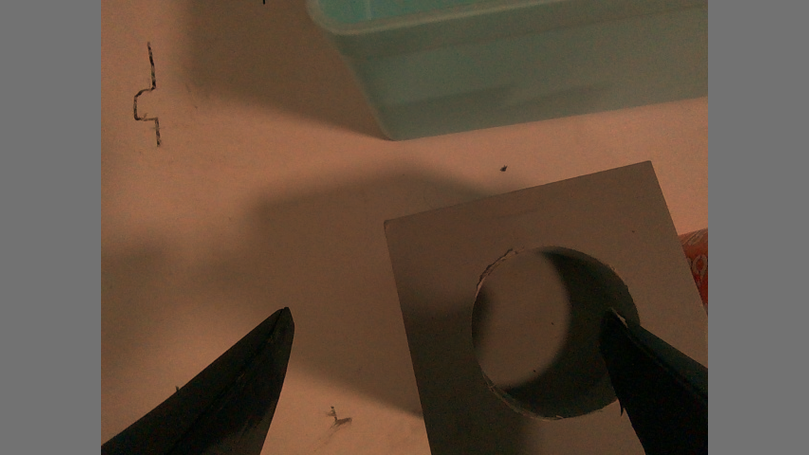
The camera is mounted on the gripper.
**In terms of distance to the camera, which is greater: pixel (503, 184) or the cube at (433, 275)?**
pixel (503, 184)

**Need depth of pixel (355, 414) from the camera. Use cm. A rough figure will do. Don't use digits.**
nineteen centimetres

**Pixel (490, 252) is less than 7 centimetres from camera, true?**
no

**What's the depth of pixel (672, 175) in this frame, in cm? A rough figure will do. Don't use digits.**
twenty centimetres

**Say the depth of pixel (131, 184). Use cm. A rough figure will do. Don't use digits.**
twenty-two centimetres

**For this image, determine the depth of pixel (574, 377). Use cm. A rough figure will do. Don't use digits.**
twelve centimetres

